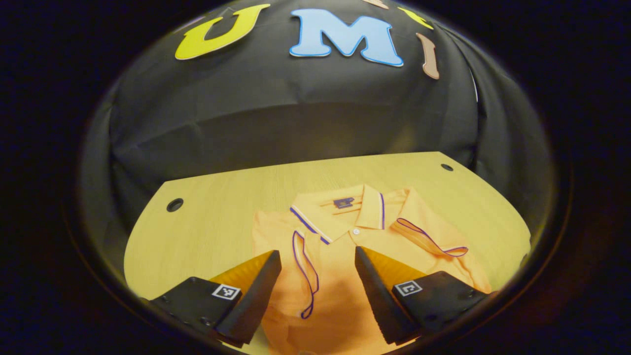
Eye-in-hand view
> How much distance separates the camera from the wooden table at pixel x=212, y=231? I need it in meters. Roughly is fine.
~0.23 meters
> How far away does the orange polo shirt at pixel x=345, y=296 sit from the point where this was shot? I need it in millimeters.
~140 millimeters
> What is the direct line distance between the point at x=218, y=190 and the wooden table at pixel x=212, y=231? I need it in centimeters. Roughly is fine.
~15 centimeters
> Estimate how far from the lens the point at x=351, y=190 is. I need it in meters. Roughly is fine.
~0.32 meters
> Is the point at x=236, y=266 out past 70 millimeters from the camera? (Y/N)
Y
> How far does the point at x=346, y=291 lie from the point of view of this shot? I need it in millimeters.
~146 millimeters
